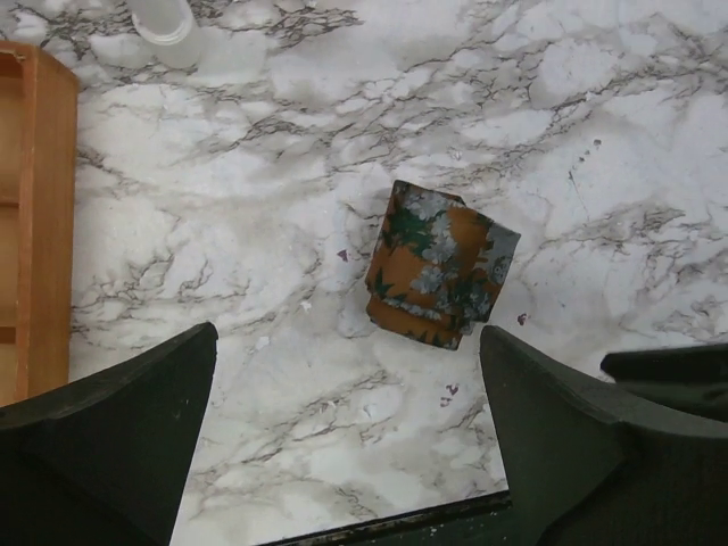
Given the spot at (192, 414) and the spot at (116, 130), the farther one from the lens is the spot at (116, 130).
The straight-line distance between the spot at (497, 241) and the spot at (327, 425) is 0.18 metres.
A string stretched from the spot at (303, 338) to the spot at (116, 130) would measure 0.19 metres.
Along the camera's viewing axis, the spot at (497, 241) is 0.29 metres out.
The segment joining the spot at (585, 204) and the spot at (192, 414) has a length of 0.34 metres.
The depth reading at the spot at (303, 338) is 0.33 metres.
